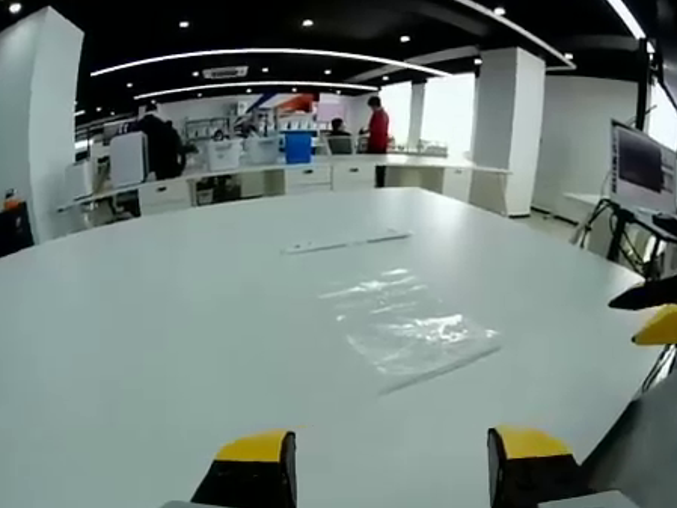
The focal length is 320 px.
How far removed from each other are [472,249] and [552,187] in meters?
4.788

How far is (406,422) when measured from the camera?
0.245 metres

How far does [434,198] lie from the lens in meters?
1.186

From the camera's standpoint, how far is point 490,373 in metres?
0.296

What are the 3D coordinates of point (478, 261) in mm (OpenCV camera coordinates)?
(279, 12, 593)

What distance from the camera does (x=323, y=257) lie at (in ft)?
2.004

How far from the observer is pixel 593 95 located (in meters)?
3.176

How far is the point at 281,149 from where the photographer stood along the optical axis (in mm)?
2761

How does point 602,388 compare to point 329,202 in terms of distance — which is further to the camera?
point 329,202

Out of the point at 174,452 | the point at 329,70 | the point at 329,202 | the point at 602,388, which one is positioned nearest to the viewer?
the point at 174,452

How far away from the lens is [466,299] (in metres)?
0.453

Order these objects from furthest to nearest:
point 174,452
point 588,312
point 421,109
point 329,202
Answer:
point 421,109 → point 329,202 → point 588,312 → point 174,452

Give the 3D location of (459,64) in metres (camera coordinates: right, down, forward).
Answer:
(2.131, -3.737, 5.026)

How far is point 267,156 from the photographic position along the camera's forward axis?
2.726 meters

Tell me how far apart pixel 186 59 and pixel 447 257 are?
255.85 inches

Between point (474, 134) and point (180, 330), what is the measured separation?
5.063 meters

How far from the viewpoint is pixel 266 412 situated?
262 mm

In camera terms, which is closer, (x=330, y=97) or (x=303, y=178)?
(x=303, y=178)

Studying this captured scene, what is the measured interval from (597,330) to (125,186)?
2.825 m

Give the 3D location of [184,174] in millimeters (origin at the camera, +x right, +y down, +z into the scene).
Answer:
(-1242, -649, 2283)

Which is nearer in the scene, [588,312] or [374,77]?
[588,312]

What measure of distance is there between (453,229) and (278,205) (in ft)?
1.872

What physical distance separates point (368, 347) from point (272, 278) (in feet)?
0.784
